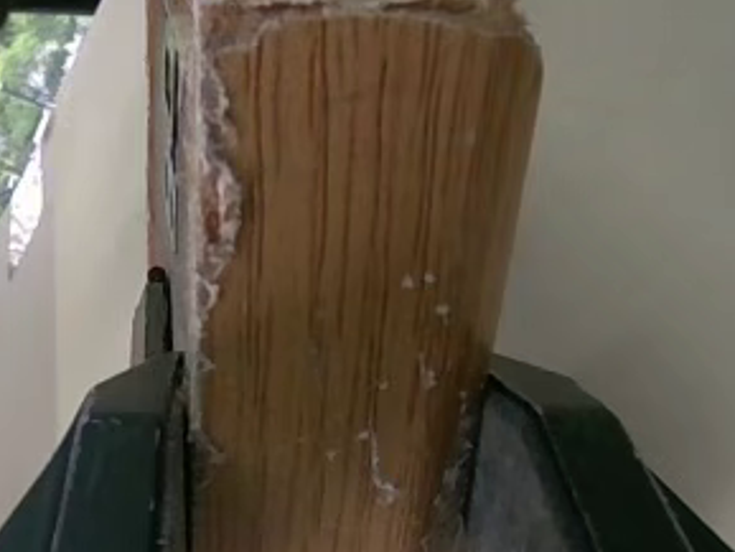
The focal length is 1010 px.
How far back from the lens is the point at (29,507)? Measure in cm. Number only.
7.4
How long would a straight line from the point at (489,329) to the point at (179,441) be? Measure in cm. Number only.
2.8
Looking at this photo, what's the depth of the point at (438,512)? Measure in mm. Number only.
95
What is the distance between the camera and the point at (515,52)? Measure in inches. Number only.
3.1
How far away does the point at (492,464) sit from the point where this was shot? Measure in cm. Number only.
9.0
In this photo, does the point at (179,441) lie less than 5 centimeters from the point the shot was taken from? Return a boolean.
false
